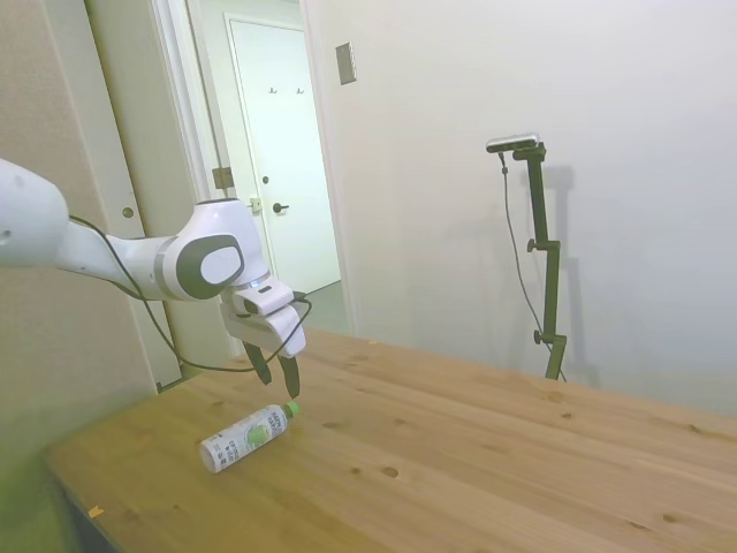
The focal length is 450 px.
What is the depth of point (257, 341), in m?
0.753
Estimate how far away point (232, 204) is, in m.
0.668
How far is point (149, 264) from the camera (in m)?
0.619
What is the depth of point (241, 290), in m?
0.694
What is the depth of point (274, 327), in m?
0.677
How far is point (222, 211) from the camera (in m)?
0.656
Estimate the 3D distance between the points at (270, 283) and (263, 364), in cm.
18.7
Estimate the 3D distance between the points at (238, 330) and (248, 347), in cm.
4.0
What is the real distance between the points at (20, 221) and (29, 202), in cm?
2.1
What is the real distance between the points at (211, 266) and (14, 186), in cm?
23.5
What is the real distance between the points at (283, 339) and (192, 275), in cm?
16.4
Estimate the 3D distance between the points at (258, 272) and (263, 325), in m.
0.086
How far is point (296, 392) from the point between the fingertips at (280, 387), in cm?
4.9
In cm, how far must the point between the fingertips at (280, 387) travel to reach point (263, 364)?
5.4
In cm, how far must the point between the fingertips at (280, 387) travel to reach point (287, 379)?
6.7
